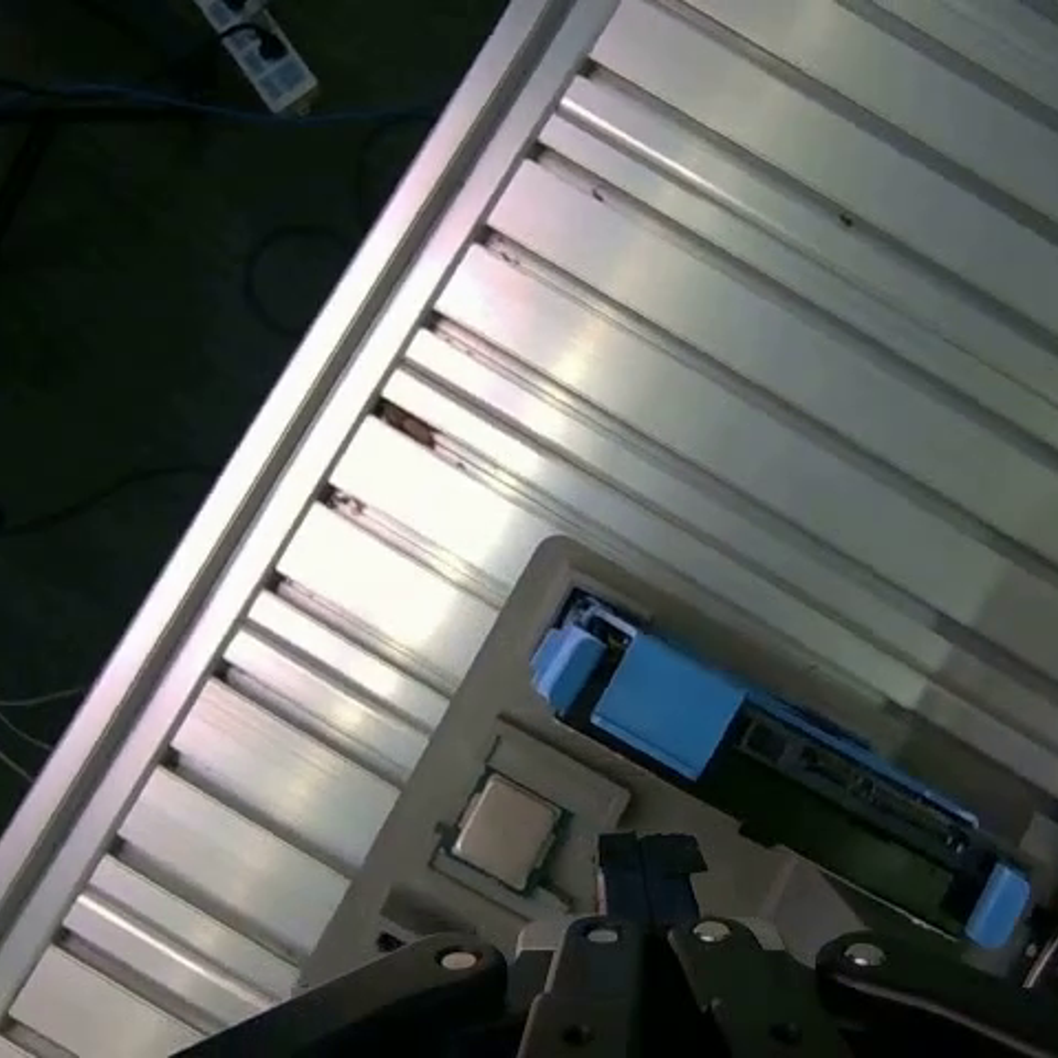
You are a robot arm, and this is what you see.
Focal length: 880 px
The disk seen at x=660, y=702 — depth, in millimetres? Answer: It's roughly 183 mm from the lens.
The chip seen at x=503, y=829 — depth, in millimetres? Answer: It's roughly 323 mm from the lens.
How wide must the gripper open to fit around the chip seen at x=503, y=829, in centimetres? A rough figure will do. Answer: 3 cm wide.
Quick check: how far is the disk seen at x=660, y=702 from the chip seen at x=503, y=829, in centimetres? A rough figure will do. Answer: I get 16 cm.
